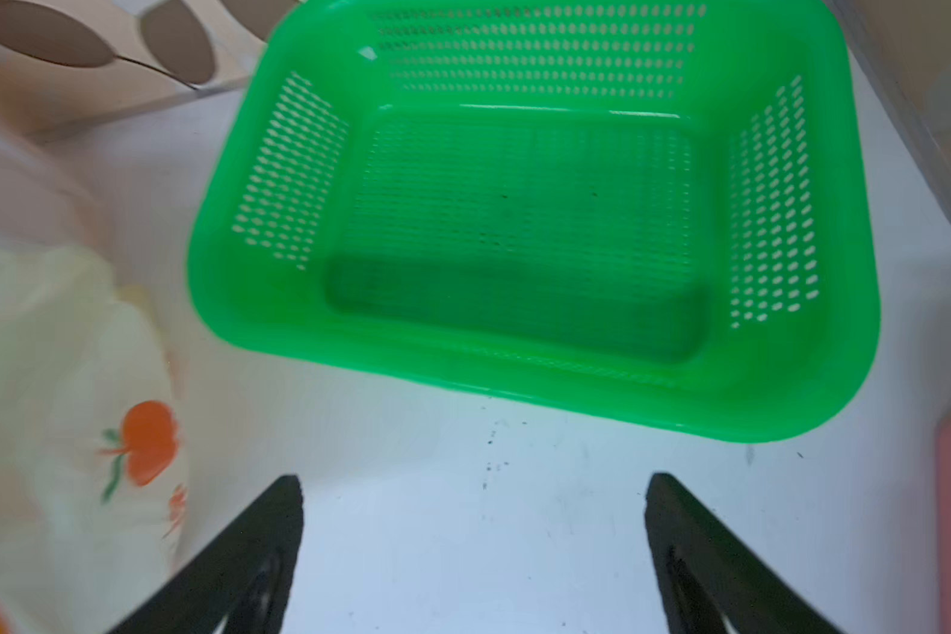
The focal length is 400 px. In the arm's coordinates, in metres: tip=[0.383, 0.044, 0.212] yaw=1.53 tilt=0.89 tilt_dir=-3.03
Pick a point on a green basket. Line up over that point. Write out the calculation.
Green basket: pixel (537, 194)
Spot straight below the gripper: (524, 477)
Error right in the picture: about 0.021 m
Error up in the picture: about 0.197 m
Picture right, in the arm's axes = (cos(yaw), sin(yaw)) = (cos(1.53), sin(1.53)) = (0.041, 0.999)
Picture up, in the arm's axes = (-sin(yaw), cos(yaw)) = (-0.999, 0.041)
Move = error right * picture right + error up * picture up = 0.021 * (0.041, 0.999) + 0.197 * (-0.999, 0.041) = (-0.196, 0.029) m
New position = tip + move = (0.383, 0.044) + (-0.196, 0.029) = (0.187, 0.073) m
Distance to move = sqrt((-0.196)^2 + 0.029^2) = 0.198 m
Lined up to begin with (within 0.02 m)? 0.198 >= 0.02, so no
